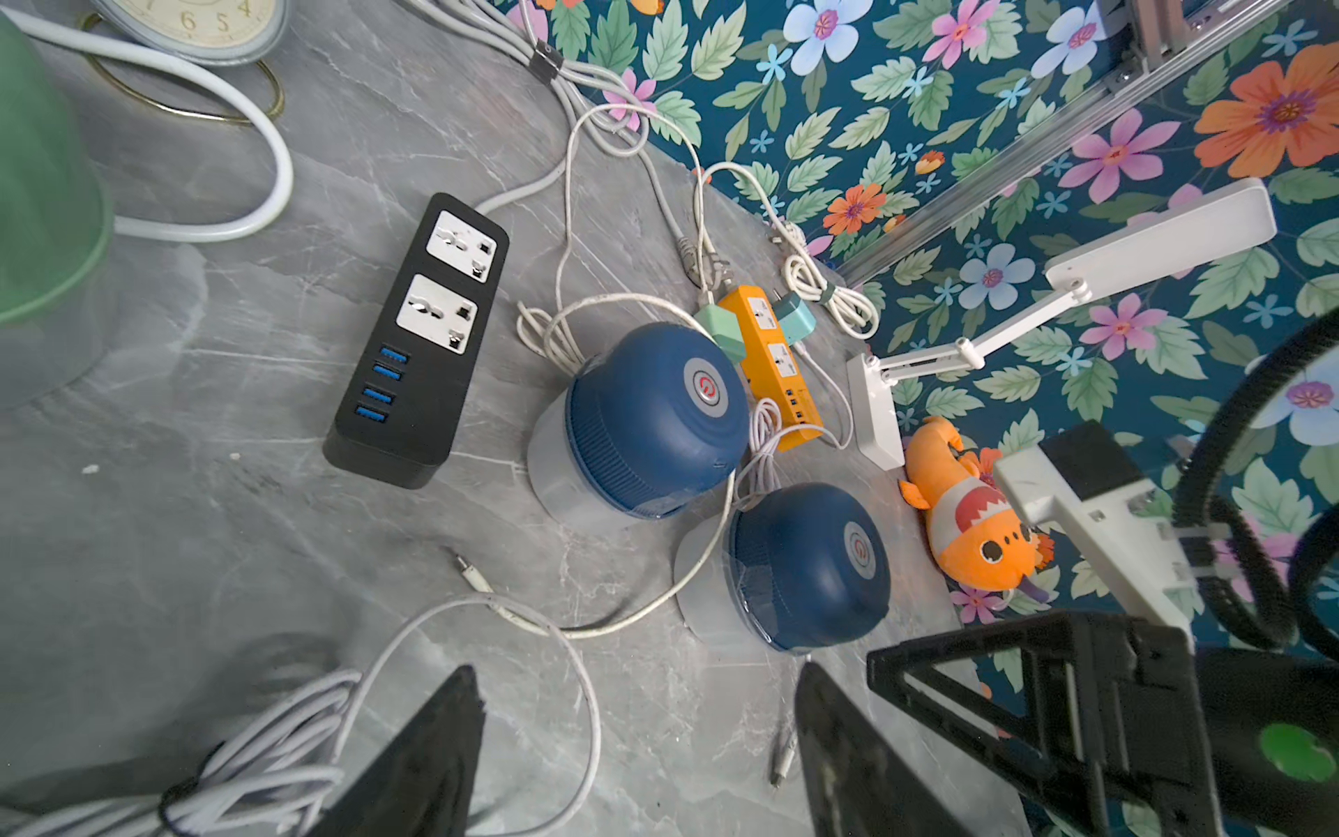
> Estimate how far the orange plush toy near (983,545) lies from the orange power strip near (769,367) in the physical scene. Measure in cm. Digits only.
33.5
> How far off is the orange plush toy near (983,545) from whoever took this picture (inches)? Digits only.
21.1
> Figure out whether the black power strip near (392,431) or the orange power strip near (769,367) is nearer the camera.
black power strip
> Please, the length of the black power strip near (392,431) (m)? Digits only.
0.159
